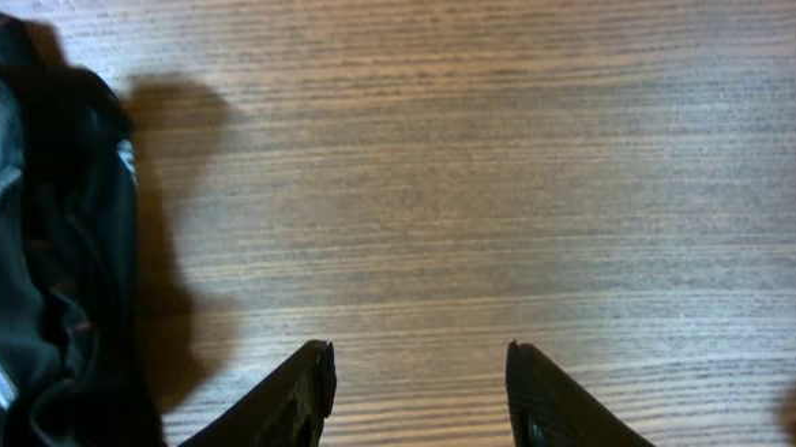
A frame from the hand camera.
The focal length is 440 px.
EE-frame vertical error the black fabric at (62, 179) (m; use signs: + is down) ... -0.02
left or right from the jaws to the black fabric ... left
the black fabric forward distance from tips along the gripper's axis (m) ... 0.06
